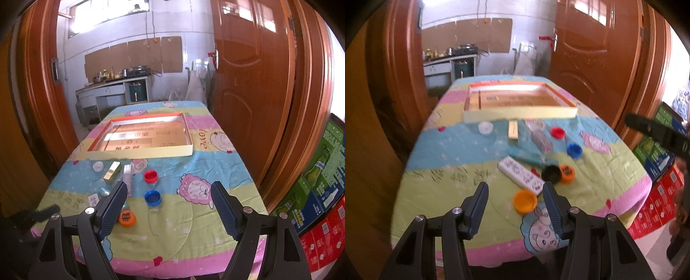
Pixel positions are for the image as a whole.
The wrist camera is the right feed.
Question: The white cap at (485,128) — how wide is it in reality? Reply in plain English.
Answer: About 0.031 meters across.

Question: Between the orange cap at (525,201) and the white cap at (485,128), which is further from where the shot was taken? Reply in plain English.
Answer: My answer is the white cap.

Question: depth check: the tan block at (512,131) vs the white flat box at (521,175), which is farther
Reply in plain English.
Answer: The tan block is further away.

